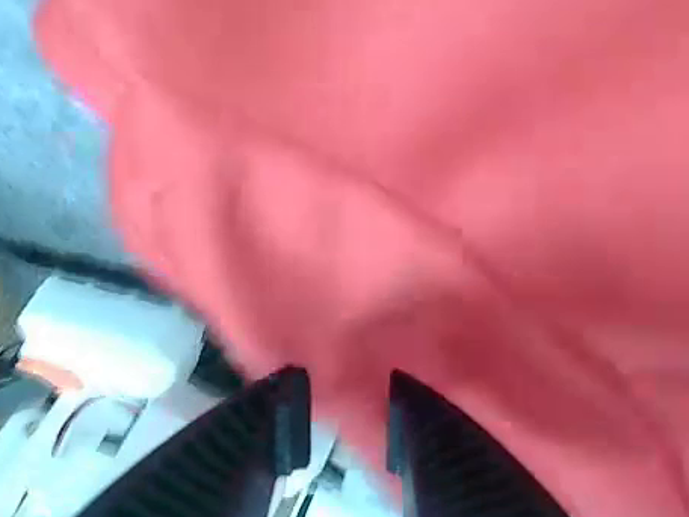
Input: In this picture, how far from the camera is the point at (266, 431) (millimeters)?
Output: 112mm.
Input: What's the 3D distance the point at (651, 277) to the point at (266, 431) (millimeters)?
Output: 65mm.
Input: Please report how much more distance separates the camera from the point at (651, 277) than from the point at (512, 40). Measure in millimeters.
Output: 21mm.
Input: Estimate depth: the point at (27, 201). Measure in millimeters.
Output: 171mm.
Input: Find the distance between the point at (162, 141) and the camera. Measure in millimeters.
Output: 124mm.
Input: What's the camera's distance to the point at (662, 201) (millimeters)?
Output: 88mm.
Input: How far does the camera sit from the point at (555, 127) (millimeters)?
Output: 88mm.
Input: Estimate the distance that separates the point at (162, 141) and the point at (27, 201). Measure in millimeters.
Output: 66mm.
